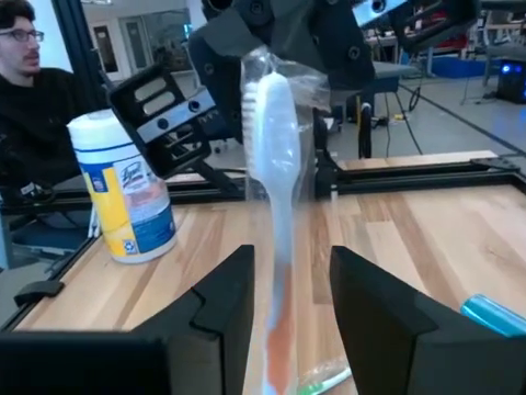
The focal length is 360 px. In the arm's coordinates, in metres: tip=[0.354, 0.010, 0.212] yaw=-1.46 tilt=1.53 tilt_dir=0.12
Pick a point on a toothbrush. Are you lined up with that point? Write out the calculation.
Toothbrush: at (272, 144)
Spot straight below the gripper: (293, 259)
Gap right in the picture ~ -0.003 m
Gap up in the picture ~ 0.004 m
Picture right, in the arm's axes = (cos(yaw), sin(yaw)) = (cos(-1.46), sin(-1.46)) = (0.111, -0.994)
Picture up, in the arm's axes = (-sin(yaw), cos(yaw)) = (0.994, 0.111)
Move = gap right * picture right + gap up * picture up = -0.003 * (0.111, -0.994) + 0.004 * (0.994, 0.111) = (0.004, 0.003) m
New position = tip + move = (0.354, 0.010) + (0.004, 0.003) = (0.358, 0.013) m
Length of the move = sqrt(0.004**2 + 0.003**2) = 0.005 m
Lined up (within 0.02 m)? 0.005 < 0.02, so yes
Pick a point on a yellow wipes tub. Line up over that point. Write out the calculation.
Yellow wipes tub: at (128, 191)
Spot straight below the gripper: (293, 259)
Gap right in the picture ~ -0.201 m
Gap up in the picture ~ 0.352 m
Picture right, in the arm's axes = (cos(yaw), sin(yaw)) = (cos(-1.46), sin(-1.46)) = (0.111, -0.994)
Picture up, in the arm's axes = (-sin(yaw), cos(yaw)) = (0.994, 0.111)
Move = gap right * picture right + gap up * picture up = -0.201 * (0.111, -0.994) + 0.352 * (0.994, 0.111) = (0.328, 0.239) m
New position = tip + move = (0.354, 0.010) + (0.328, 0.239) = (0.682, 0.249) m
Length of the move = sqrt(0.328**2 + 0.239**2) = 0.406 m
Lined up before the move (within 0.02 m)? 0.406 >= 0.02, so no
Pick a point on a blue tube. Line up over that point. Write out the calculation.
Blue tube: at (481, 308)
Spot straight below the gripper: (293, 259)
Gap right in the picture ~ 0.190 m
Gap up in the picture ~ 0.190 m, after correcting for the viewing angle (in raw pixels, the point is below the landing spot)
Picture right, in the arm's axes = (cos(yaw), sin(yaw)) = (cos(-1.46), sin(-1.46)) = (0.111, -0.994)
Picture up, in the arm's axes = (-sin(yaw), cos(yaw)) = (0.994, 0.111)
Move = gap right * picture right + gap up * picture up = 0.190 * (0.111, -0.994) + 0.190 * (0.994, 0.111) = (0.210, -0.168) m
New position = tip + move = (0.354, 0.010) + (0.210, -0.168) = (0.564, -0.158) m
Length of the move = sqrt(0.210**2 + (-0.168)**2) = 0.269 m
Lined up before the move (within 0.02 m)? 0.269 >= 0.02, so no
